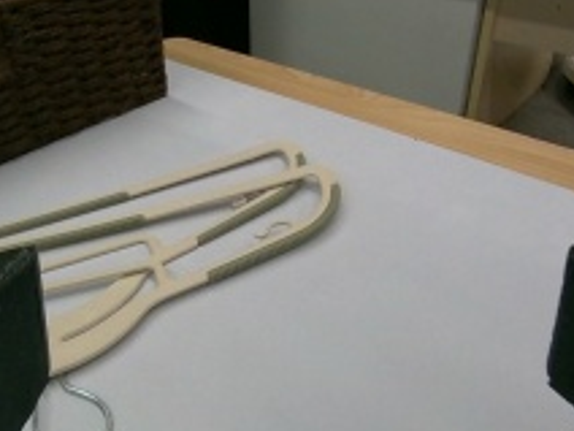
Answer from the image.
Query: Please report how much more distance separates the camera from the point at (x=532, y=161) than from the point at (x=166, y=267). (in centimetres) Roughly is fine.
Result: 13 centimeters
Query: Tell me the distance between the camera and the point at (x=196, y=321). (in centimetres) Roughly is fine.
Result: 32 centimeters
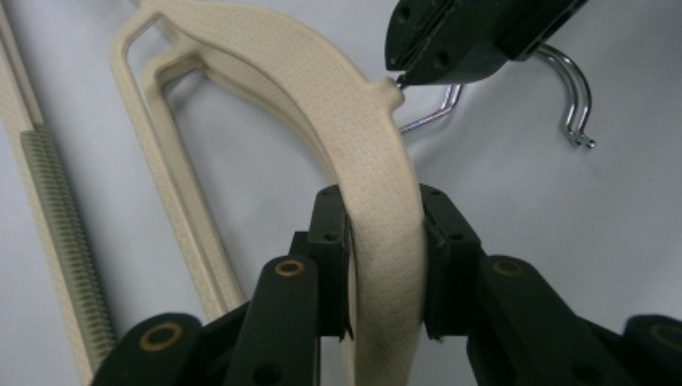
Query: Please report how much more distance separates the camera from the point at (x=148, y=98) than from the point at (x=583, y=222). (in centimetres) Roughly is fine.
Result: 3 centimeters
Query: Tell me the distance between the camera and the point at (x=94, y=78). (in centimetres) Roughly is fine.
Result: 15 centimeters
